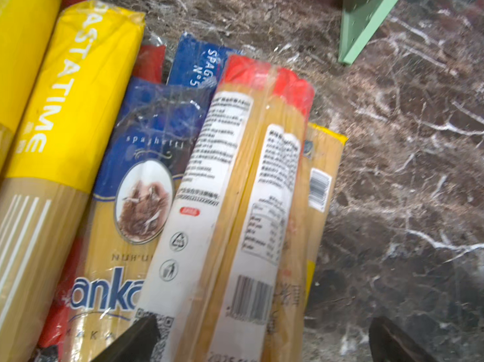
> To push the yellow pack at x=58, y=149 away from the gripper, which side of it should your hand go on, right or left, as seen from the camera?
right
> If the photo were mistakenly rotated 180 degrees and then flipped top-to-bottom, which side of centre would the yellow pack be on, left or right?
right
